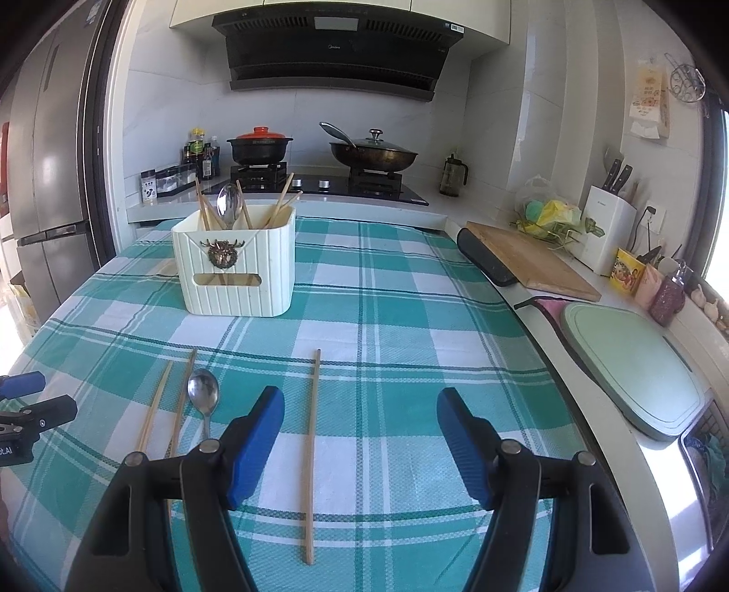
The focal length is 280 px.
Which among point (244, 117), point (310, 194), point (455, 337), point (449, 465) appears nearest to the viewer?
point (449, 465)

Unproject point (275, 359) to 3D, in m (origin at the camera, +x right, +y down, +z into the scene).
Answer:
(-0.095, 0.052, 0.308)

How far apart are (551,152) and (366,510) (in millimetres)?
1102

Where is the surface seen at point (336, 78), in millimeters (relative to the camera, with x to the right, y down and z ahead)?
(-95, -973, 844)

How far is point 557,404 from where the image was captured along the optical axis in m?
0.281

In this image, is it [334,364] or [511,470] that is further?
[334,364]

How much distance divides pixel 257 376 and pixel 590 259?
2.929ft

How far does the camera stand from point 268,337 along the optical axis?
33.8 cm

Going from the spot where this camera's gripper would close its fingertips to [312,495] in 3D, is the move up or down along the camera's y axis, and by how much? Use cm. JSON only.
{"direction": "down", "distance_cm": 10.7}

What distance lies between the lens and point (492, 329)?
1.328ft

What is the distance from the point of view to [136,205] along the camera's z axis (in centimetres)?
66.5

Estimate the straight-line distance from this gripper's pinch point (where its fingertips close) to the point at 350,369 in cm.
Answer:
18.3

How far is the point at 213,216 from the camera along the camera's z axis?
1.223 feet

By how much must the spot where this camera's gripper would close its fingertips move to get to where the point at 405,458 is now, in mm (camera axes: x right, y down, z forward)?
(40, 92, 96)

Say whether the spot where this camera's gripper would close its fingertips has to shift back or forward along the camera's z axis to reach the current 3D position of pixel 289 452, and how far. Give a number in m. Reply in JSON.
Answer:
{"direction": "forward", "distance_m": 0.088}

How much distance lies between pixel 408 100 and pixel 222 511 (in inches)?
55.25

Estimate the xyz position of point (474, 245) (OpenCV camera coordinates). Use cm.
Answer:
(25.8, -15.5, 57.8)

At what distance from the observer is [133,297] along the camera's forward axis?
1.197 feet

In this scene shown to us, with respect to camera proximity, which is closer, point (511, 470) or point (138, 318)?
point (511, 470)

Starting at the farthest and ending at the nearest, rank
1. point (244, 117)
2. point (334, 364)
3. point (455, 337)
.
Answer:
1. point (244, 117)
2. point (455, 337)
3. point (334, 364)

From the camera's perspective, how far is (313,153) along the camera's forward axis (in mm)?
1114

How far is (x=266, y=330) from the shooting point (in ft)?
1.142

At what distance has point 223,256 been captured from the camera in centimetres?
30.4

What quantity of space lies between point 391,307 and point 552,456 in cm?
30.5

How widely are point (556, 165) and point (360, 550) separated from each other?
1120mm

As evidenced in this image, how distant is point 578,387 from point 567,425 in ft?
0.161

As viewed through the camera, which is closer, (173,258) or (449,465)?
(449,465)
